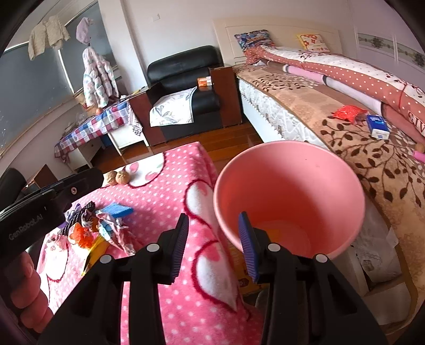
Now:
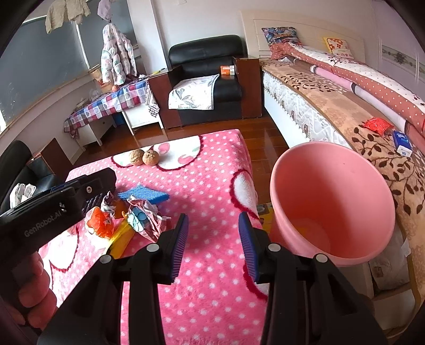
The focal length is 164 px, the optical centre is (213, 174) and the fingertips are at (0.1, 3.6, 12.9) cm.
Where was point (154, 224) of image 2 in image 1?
[116, 233]
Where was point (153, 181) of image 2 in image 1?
[125, 198]
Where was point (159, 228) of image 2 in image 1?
[119, 236]
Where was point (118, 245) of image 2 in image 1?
[95, 254]
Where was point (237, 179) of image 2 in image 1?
[190, 189]
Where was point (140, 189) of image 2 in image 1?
[113, 206]
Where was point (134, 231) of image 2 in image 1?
[105, 240]
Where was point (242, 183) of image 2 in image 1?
[194, 192]
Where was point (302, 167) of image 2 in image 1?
[260, 169]
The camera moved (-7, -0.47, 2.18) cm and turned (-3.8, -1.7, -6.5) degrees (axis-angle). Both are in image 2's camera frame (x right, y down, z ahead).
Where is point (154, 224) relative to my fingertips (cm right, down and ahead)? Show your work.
Same point in image 1: (116, 233)
Lens distortion: too large to triangulate
Estimated depth ≈ 18.4 cm
Right of the camera ≈ -7.1 cm
Down from the camera ≈ 6.1 cm
From the fingertips = (right, down, depth) - fingertips = (-7.1, 6.1, 18.4) - (0.1, 3.6, 12.9) = (-7.2, 2.5, 5.5) cm
Would closing now pinch that exact spot? no
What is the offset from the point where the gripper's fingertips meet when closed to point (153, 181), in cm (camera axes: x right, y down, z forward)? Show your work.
Same point in image 1: (125, 198)
Lens distortion: too large to triangulate
Estimated depth ≈ 30.4 cm
Right of the camera ≈ -11.5 cm
Down from the camera ≈ 1.3 cm
From the fingertips = (right, down, depth) - fingertips = (-11.5, 1.3, 30.4) - (0.1, 3.6, 12.9) = (-11.6, -2.3, 17.5) cm
Would closing now pinch that exact spot? no
